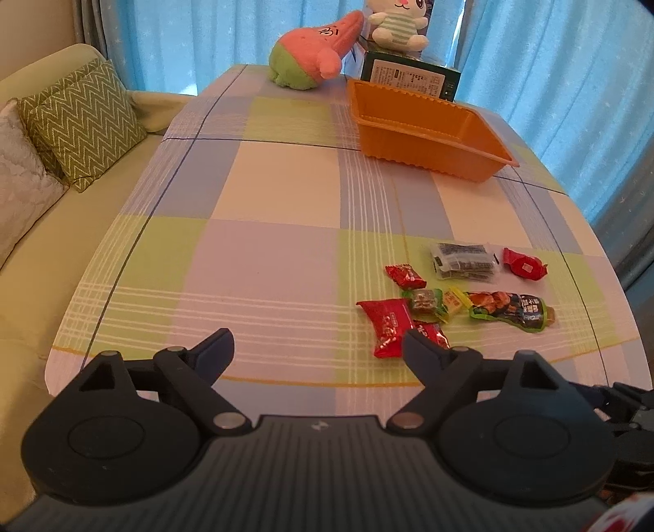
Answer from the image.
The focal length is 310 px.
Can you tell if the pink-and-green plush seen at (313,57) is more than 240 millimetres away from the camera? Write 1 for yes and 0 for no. 1
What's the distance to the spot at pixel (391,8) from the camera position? around 42.8 centimetres
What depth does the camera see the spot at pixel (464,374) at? around 7.8 centimetres
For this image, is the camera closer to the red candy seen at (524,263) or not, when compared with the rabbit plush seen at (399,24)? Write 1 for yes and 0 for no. 1
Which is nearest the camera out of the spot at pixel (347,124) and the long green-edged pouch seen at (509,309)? the long green-edged pouch seen at (509,309)
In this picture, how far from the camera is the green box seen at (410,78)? around 50.7 centimetres
